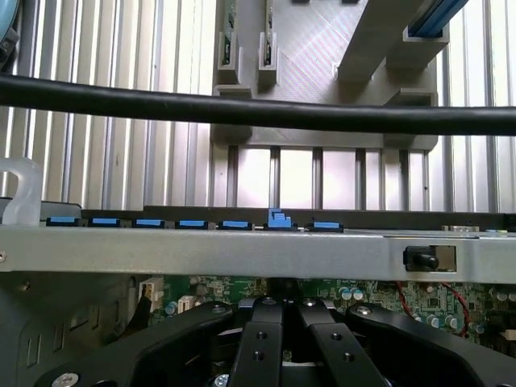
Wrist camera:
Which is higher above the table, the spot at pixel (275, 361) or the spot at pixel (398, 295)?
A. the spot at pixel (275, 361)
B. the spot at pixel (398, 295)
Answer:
A
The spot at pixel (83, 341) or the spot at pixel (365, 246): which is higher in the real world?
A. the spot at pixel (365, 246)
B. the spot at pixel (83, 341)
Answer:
A
